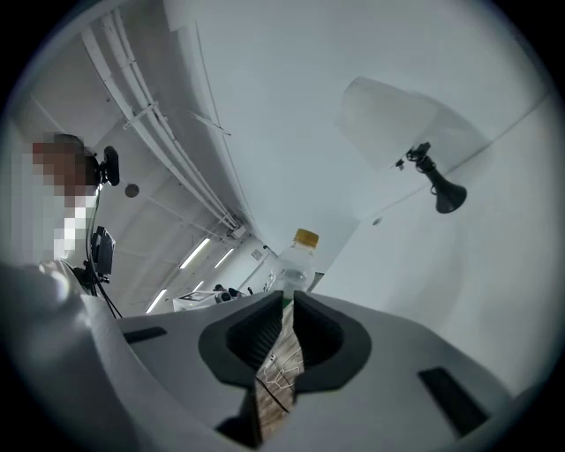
Tell me if the point at 214,117 is farther away than the point at 229,160. Reply YES or NO. -> NO.
What's the camera depth reading for the point at 192,204? A rough figure will do. -> Roughly 3.5 m.
From this vantage point, how far off is the point at 388,198? A rough figure will do. -> Roughly 0.5 m.
